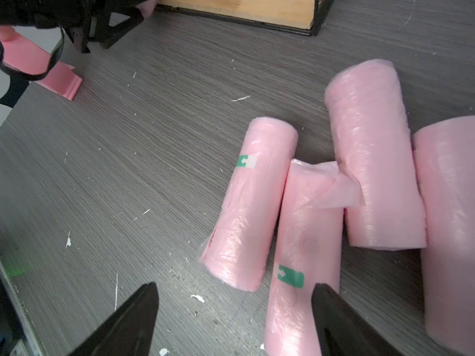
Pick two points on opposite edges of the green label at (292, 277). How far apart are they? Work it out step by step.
Physical size ≈ 2.3 cm
Opposite edges: (274, 270), (303, 281)
Apparent size = √((303 - 274)² + (281 - 270)²) = 31 px
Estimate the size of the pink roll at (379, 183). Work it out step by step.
Physical size ≈ 13.3 cm
Opposite edges: (359, 64), (390, 249)
Apparent size = √((390 - 359)² + (249 - 64)²) = 188 px
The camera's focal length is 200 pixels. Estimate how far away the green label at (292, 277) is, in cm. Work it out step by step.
Depth = focal length × physical size / apparent size = 200 × 2.3 / 31 = 14.8 cm
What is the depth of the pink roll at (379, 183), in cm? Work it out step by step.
Depth = focal length × physical size / apparent size = 200 × 13.3 / 188 = 14.1 cm
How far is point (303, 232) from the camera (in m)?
0.144
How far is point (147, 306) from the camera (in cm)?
8.2
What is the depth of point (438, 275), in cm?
12.8
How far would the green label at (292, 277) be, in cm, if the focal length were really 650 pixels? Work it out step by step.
Depth = focal length × physical size / apparent size = 650 × 2.3 / 31 = 48.2 cm
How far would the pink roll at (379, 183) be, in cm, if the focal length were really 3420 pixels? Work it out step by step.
Depth = focal length × physical size / apparent size = 3420 × 13.3 / 188 = 241.9 cm
